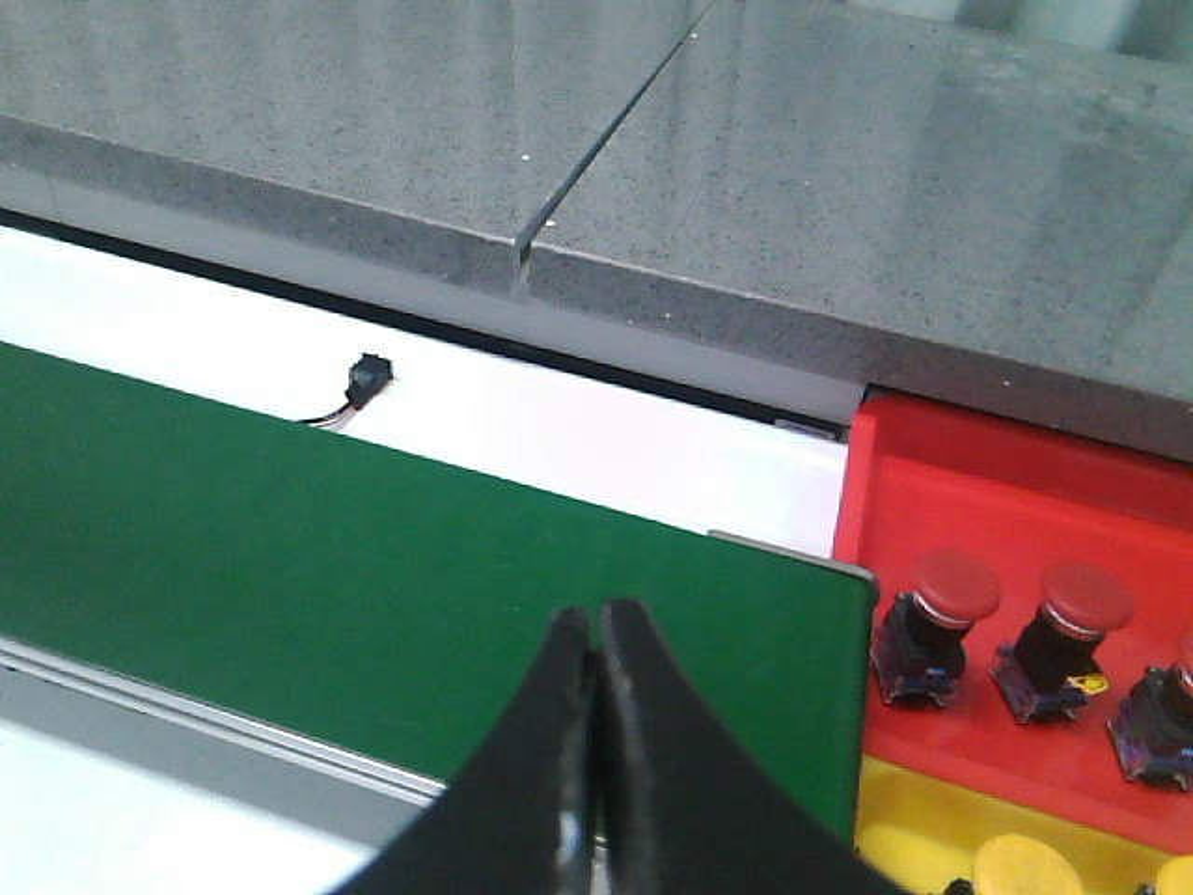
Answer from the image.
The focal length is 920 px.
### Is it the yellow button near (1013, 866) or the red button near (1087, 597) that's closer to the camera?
the yellow button

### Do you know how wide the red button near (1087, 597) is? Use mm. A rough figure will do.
~37mm

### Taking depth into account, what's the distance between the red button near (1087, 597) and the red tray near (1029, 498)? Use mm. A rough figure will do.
~170mm

